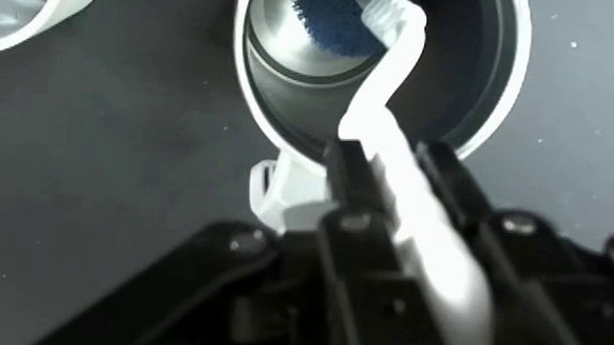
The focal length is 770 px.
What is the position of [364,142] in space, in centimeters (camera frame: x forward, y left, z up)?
(16.7, -1.2, 0.6)

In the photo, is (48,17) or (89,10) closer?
(48,17)

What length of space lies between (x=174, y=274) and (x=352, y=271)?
26 mm

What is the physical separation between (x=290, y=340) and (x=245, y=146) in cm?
33.8

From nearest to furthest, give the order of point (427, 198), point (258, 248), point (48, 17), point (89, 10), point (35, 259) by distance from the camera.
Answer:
point (258, 248) → point (427, 198) → point (48, 17) → point (89, 10) → point (35, 259)

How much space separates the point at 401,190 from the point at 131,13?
32.2cm

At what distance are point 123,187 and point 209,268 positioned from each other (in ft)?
1.187

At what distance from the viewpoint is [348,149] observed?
0.535ft

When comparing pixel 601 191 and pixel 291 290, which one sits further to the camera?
pixel 601 191

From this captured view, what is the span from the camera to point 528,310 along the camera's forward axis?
0.108 meters

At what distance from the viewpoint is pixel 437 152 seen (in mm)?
162

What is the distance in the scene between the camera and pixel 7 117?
44.7 cm

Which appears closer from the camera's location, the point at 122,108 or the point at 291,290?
the point at 291,290

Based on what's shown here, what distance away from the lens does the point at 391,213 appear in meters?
0.146

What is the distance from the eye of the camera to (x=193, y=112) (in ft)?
1.484

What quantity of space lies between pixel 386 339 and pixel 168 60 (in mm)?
370

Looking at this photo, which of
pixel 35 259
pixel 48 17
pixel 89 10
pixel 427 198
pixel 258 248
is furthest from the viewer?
pixel 35 259

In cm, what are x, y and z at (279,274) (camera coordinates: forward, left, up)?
(12.2, 0.5, -1.6)

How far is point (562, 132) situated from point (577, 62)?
42 millimetres

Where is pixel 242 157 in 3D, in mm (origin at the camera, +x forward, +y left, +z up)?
(462, 39, 9)

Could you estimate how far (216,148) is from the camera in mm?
459

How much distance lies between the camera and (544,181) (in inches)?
18.78

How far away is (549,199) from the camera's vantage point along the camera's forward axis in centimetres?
48.0
